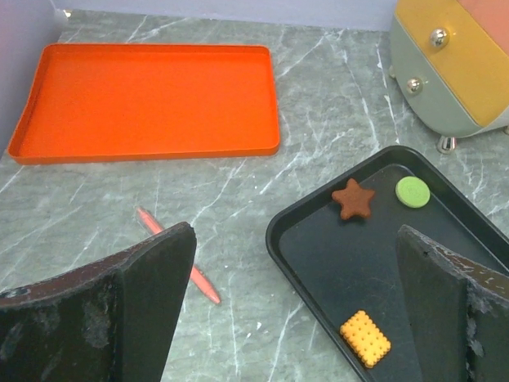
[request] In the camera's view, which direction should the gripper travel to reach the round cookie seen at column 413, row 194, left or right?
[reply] right
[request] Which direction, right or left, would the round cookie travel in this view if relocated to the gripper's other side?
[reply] left
